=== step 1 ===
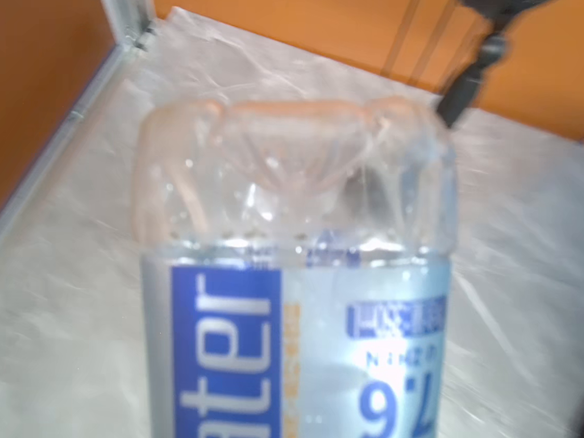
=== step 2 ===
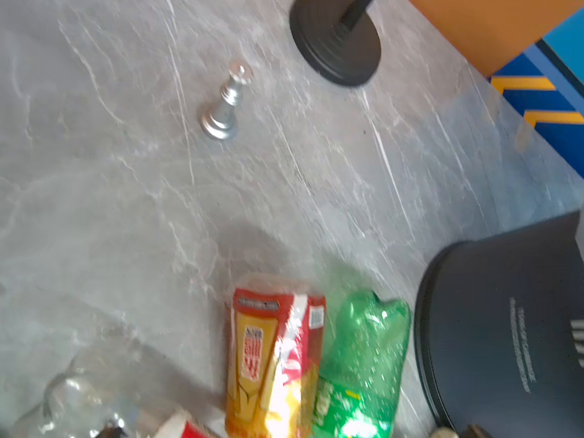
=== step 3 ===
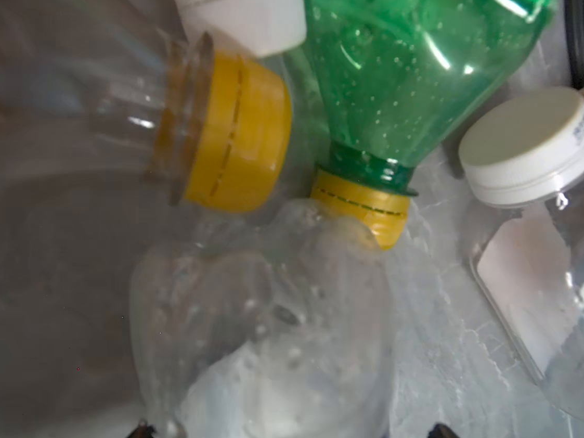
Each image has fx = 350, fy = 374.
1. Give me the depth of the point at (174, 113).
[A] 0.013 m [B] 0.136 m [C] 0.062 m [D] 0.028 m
[C]
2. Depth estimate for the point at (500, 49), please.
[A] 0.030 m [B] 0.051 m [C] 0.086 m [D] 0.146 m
[C]
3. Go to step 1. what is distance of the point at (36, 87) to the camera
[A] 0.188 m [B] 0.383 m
[B]
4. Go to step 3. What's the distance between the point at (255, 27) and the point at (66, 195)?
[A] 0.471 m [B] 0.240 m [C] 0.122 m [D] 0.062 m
[D]
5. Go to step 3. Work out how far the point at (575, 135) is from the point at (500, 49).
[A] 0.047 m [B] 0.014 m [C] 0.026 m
[A]
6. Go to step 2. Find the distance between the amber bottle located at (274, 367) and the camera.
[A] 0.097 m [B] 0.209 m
[B]
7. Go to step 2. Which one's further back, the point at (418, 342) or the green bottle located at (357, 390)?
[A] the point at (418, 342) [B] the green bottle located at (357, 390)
[A]
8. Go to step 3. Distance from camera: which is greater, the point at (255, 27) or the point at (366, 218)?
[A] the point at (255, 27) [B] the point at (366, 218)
[B]
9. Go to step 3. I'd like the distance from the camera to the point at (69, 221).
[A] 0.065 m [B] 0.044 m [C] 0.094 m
[C]
